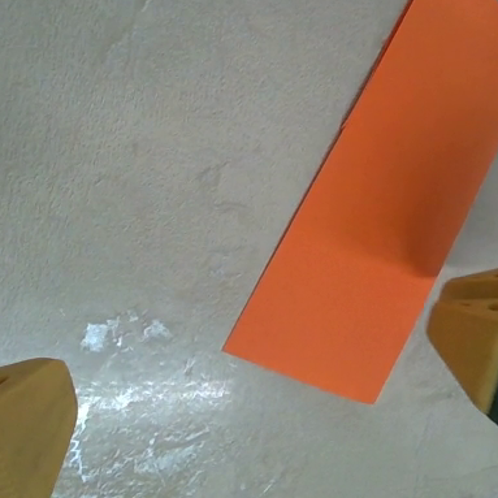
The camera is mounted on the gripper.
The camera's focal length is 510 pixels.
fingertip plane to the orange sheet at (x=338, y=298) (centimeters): 11.1
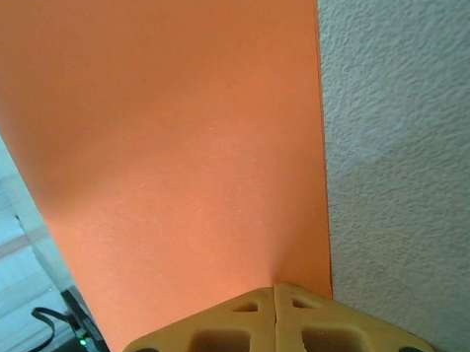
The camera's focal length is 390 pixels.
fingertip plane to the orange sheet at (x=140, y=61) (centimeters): 1.9
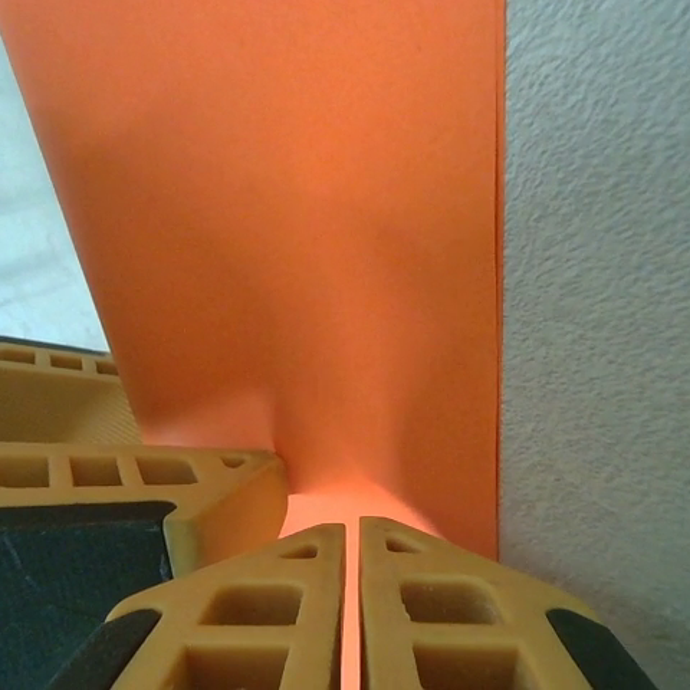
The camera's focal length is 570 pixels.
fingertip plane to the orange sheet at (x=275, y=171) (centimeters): 1.7
